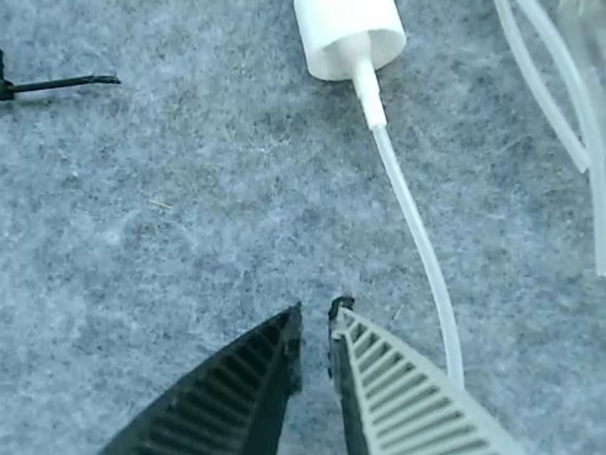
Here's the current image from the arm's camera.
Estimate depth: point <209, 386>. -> 10.3 centimetres
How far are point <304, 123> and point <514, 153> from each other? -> 5.1 centimetres
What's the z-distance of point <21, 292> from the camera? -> 15.2 centimetres
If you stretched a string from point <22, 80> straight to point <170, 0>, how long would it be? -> 4.7 centimetres
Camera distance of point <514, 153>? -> 12.9 centimetres
